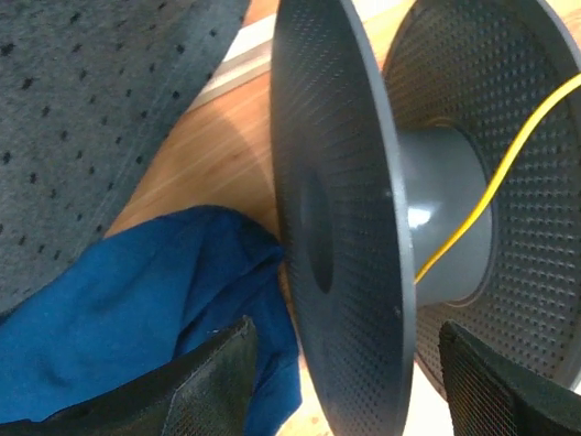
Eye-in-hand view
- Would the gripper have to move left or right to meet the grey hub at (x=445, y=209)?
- right
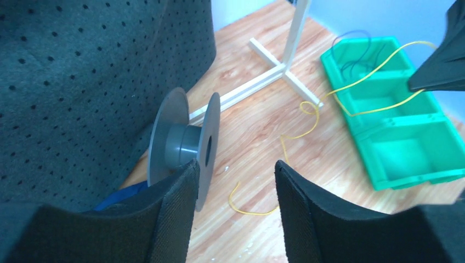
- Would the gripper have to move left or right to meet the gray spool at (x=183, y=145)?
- left
